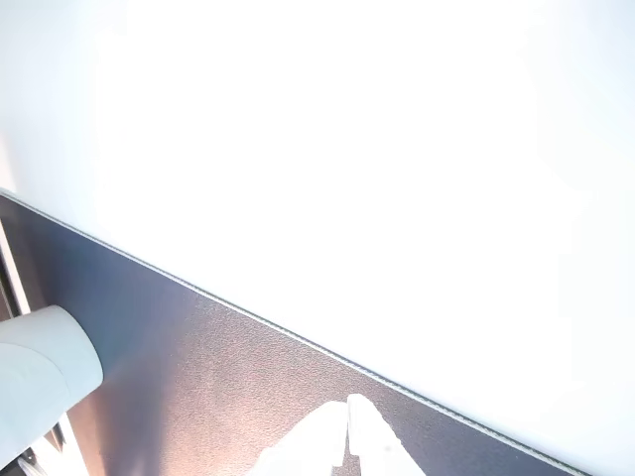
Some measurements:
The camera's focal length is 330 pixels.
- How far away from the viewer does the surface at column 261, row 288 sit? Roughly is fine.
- About 6 in from the camera.
